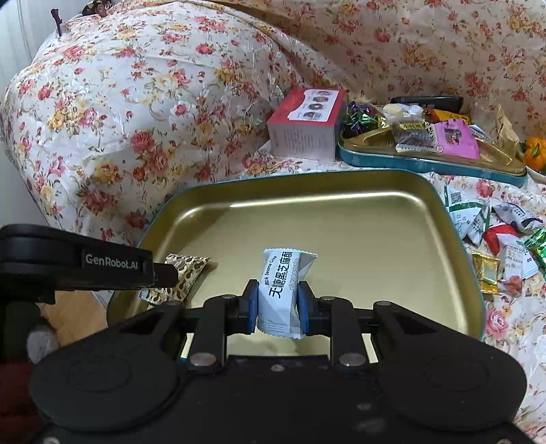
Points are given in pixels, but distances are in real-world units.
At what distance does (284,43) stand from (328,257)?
0.381 meters

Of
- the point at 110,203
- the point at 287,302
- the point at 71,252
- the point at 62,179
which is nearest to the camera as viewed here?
the point at 71,252

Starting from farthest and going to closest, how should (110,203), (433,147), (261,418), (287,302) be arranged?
1. (433,147)
2. (110,203)
3. (287,302)
4. (261,418)

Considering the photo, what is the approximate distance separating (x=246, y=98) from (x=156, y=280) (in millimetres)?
305

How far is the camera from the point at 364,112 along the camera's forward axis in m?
0.346

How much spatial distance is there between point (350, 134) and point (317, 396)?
351mm

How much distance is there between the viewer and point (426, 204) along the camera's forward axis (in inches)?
9.63

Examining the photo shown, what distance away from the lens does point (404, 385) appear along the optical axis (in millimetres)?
43

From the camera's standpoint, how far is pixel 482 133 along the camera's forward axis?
0.897 ft

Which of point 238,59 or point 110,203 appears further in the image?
point 238,59

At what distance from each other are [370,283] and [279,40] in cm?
41.9

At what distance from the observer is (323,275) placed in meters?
0.225

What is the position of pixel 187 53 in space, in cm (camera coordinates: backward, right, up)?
(-27.8, -12.8, 23.6)

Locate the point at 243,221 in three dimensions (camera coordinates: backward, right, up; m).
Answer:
(-0.294, -0.042, 0.004)

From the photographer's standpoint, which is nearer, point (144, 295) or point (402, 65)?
point (144, 295)

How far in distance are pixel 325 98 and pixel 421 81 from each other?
0.196 m

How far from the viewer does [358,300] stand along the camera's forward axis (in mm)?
200

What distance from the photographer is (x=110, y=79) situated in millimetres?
221

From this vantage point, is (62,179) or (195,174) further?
(195,174)

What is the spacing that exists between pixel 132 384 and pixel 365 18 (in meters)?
0.477

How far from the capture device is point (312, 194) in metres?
0.297

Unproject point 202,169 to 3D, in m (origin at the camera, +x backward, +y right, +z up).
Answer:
(-0.327, -0.104, 0.073)

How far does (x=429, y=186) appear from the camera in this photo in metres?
0.233
